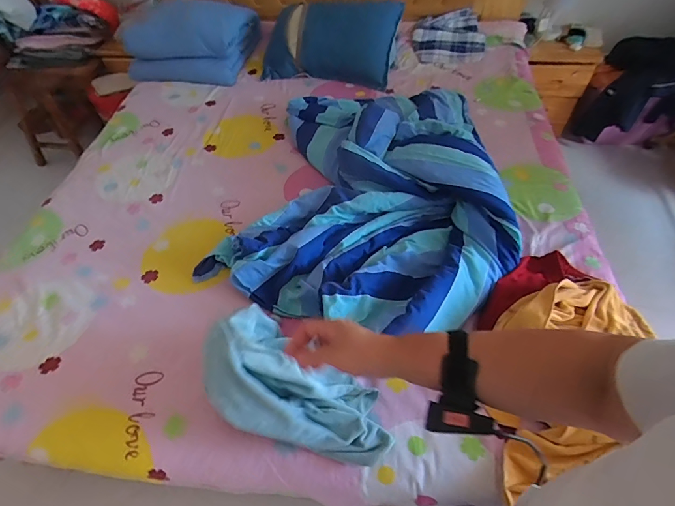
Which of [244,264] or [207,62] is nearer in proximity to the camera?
[244,264]

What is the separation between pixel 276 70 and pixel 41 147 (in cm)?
153.1

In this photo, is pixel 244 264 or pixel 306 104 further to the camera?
pixel 306 104

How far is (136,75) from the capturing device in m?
1.997

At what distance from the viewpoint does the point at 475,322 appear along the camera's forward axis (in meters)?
1.008

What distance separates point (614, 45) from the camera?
6.989ft

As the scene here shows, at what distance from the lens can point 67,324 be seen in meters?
1.025

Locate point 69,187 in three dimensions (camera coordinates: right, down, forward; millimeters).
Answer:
(-998, -244, 1467)

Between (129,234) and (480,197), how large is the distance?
106.9cm

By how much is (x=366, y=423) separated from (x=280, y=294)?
15.87 inches

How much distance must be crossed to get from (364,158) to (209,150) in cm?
68.1

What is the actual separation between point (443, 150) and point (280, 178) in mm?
576

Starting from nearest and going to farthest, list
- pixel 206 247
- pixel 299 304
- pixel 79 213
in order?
pixel 299 304 → pixel 206 247 → pixel 79 213

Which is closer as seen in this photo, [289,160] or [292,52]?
[289,160]

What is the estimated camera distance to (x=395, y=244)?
1.123 metres

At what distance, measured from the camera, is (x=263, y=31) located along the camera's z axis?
2040 mm

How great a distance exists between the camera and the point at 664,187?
6.702ft

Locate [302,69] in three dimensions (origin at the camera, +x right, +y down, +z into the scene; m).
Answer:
(-0.164, -0.871, 1.867)

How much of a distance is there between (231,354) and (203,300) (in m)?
0.302

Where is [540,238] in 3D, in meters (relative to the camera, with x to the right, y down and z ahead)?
(0.590, -0.041, 1.145)

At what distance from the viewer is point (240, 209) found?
129.5 cm

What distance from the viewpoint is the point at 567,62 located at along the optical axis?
203.9 cm

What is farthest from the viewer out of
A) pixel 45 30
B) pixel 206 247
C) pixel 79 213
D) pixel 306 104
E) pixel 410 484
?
pixel 45 30
